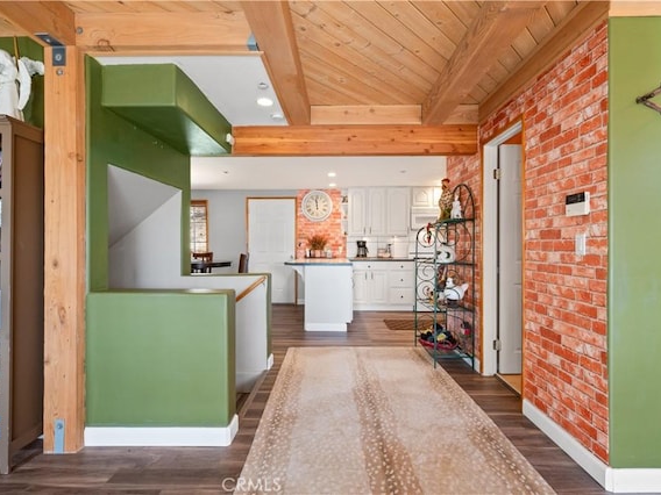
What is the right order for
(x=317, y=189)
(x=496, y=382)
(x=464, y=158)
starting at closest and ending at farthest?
(x=496, y=382) < (x=464, y=158) < (x=317, y=189)

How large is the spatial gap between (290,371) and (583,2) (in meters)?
3.17

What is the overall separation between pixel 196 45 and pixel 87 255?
1.31 meters

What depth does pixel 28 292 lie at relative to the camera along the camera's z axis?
1.93 metres

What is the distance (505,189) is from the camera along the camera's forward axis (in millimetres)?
3147

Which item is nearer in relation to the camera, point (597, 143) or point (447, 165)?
point (597, 143)

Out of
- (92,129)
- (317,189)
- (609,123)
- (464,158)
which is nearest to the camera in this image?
(609,123)

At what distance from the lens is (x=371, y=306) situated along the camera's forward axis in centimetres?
619

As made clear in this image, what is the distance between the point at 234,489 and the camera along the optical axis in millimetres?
1676

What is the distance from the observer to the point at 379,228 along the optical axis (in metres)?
6.47

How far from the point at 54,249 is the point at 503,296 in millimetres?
3295

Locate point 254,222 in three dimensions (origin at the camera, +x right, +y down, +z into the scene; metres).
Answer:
(-1.48, -0.49, 6.93)

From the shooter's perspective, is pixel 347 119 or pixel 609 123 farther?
pixel 347 119

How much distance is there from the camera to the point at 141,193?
278 centimetres

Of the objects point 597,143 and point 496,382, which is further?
point 496,382

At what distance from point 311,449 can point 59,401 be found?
140cm

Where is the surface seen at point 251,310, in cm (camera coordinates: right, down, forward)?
(-72, 58, 328)

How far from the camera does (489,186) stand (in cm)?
318

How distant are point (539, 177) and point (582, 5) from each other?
912mm

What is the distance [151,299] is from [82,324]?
15.7 inches

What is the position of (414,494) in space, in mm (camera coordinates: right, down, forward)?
(387, 1134, 1643)

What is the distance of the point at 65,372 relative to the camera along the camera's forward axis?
1952mm

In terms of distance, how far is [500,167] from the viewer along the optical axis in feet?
10.3
